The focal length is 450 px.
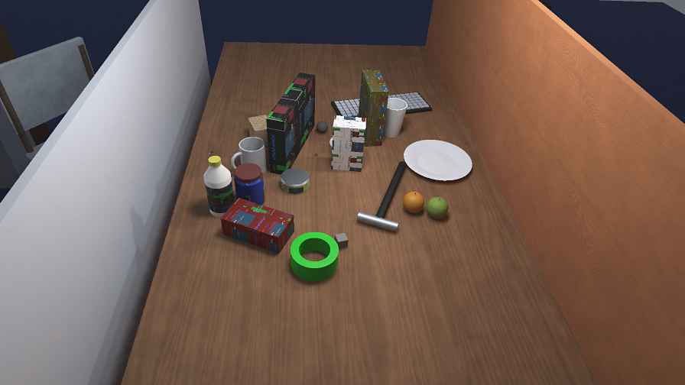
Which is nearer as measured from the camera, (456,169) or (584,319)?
(584,319)

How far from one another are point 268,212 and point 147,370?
44.6 cm

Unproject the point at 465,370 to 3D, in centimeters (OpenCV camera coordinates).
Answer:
(25.0, 36.4, 92.5)

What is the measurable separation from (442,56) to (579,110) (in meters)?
1.031

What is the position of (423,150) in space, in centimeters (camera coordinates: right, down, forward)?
(26.7, -14.0, 149.8)

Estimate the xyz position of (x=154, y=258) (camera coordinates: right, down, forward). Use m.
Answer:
(-0.563, 0.198, 1.361)

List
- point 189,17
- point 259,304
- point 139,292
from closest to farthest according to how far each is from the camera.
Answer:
point 259,304 → point 139,292 → point 189,17

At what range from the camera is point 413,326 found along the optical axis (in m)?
0.997

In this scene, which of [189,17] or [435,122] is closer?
[435,122]

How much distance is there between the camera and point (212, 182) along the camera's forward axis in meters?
1.144

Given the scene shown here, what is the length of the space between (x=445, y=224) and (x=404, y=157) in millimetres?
293

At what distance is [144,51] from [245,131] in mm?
392

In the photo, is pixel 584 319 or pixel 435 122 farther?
pixel 435 122

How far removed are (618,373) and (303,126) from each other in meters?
1.038

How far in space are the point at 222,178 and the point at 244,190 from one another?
75mm

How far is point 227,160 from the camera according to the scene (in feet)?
4.639

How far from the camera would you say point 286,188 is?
129.9 centimetres

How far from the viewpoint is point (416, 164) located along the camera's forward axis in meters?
1.434

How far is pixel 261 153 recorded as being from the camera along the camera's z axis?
4.345 ft

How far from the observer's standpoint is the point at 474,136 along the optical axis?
157.2 centimetres

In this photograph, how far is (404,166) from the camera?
1.404m

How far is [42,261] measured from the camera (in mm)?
772

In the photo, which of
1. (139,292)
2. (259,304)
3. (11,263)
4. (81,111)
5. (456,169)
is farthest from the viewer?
(456,169)
